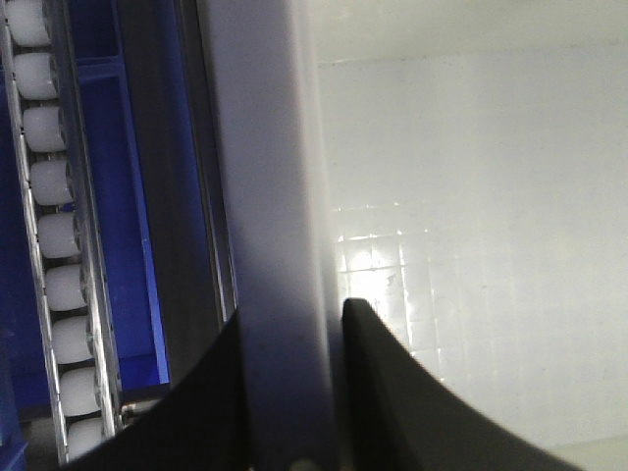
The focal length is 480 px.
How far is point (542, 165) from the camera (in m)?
0.320
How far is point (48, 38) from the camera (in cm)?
31.3
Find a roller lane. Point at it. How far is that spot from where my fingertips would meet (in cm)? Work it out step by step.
Where the fingertips would meet: at (304, 335), depth ≈ 12.0 cm
Roller lane: at (49, 236), depth ≈ 31.6 cm
Forward = object depth - fingertip depth = 31.6 - 12.0 = 19.6 cm
Right of the fingertips ≈ -16.5 cm
Down from the fingertips ≈ -1.6 cm
Straight-line distance = √(forward² + right² + down²) = √(19.6² + (-16.5)² + (-1.6)²) = 25.7 cm
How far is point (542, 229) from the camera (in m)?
0.315
